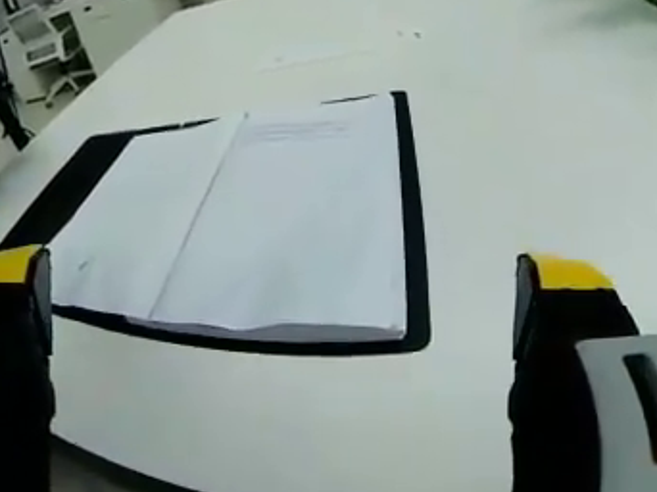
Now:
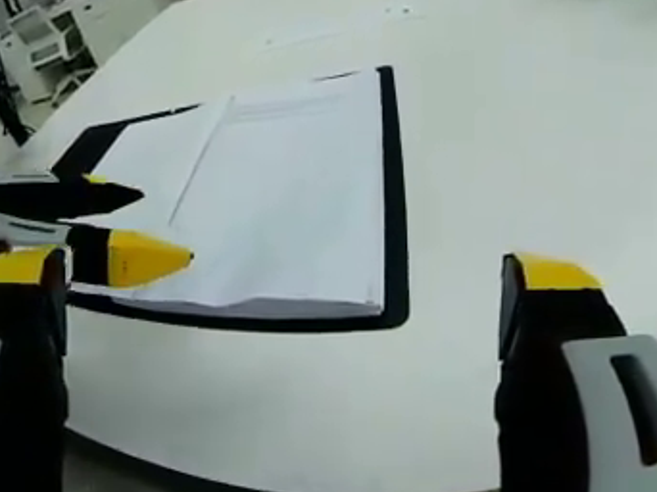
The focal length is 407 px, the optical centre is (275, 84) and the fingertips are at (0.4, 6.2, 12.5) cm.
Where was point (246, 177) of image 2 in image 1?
[264, 200]
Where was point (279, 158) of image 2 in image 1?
[296, 181]
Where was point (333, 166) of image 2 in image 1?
[351, 190]
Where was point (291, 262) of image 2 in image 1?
[312, 287]
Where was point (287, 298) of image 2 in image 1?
[310, 323]
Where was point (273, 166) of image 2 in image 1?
[291, 189]
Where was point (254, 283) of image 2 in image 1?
[276, 308]
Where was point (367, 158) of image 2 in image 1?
[385, 183]
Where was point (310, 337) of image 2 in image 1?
[332, 360]
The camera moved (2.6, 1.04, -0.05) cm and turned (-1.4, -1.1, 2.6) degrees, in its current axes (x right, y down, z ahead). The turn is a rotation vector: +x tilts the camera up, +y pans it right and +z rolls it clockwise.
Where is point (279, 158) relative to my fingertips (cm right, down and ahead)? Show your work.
Match in image 1: (296, 181)
Lens distortion: small
With the camera's turn undone = (296, 181) rotated by (1.4, 1.1, -2.6) degrees = (308, 169)
Parallax in x = 308 - 279 = 29 px
Pixels from centre = 308 - 275 = 33 px
Depth = (focal length · move right - pixels from centre · move ahead) / parallax = (407 · 2.6 - 33 · (-0.05)) / 29 = (1058.2 - (-1.65)) / 29 = 1059.85 / 29 = 36.5 cm
Right of the camera = (x - centre x) · depth / focal length = (279 - 275) · 36.5 / 407 = 0.4 cm
Down from the camera = (y - centre y) · depth / focal length = (158 - 84) · 36.5 / 407 = 6.6 cm
Offset = (right, down, depth) - fingertips = (0.4, 6.6, 36.5) - (0.4, 6.2, 12.5) = (0.0, 0.4, 24.0) cm
Between the fingers? no
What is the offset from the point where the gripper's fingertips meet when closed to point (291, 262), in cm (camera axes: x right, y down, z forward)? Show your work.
Match in image 1: (312, 287)
Lens distortion: too large to triangulate
Depth by eye ≈ 25.8 cm
Right of the camera ≈ 1.1 cm
Down from the camera ≈ 12.1 cm
Offset = (right, down, depth) - fingertips = (1.1, 12.1, 25.8) - (0.4, 6.2, 12.5) = (0.7, 5.9, 13.3) cm
Between the fingers? no
